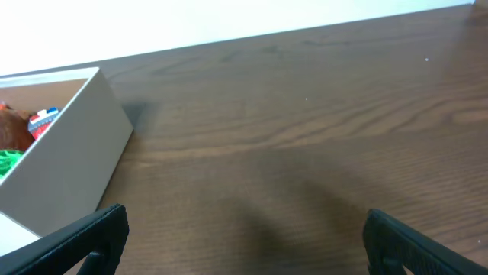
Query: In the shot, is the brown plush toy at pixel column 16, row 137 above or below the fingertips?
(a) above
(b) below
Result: a
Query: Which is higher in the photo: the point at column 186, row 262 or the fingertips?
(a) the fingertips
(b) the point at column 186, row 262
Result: a
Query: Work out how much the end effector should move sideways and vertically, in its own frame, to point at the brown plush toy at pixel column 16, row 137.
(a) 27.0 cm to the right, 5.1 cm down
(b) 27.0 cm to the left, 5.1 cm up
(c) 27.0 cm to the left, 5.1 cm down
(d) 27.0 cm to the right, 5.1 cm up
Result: c
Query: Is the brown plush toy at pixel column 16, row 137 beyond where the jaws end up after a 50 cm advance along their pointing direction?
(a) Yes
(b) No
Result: b
